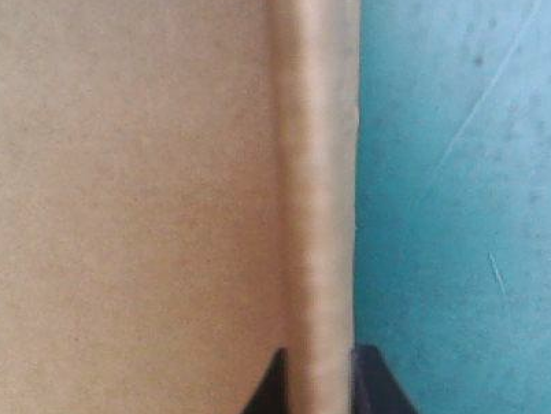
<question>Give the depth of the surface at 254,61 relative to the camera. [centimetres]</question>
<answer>Approximately 17 cm.</answer>
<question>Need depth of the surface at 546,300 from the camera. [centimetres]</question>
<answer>Approximately 18 cm.</answer>
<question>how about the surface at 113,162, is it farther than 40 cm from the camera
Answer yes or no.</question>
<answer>No.</answer>
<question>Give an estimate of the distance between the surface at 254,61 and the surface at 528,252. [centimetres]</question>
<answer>Approximately 9 cm.</answer>
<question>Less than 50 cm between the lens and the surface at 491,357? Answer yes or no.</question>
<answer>Yes.</answer>
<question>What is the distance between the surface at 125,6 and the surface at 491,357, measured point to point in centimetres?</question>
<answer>Approximately 14 cm.</answer>
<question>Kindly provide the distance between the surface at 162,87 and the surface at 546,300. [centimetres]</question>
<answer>Approximately 12 cm.</answer>
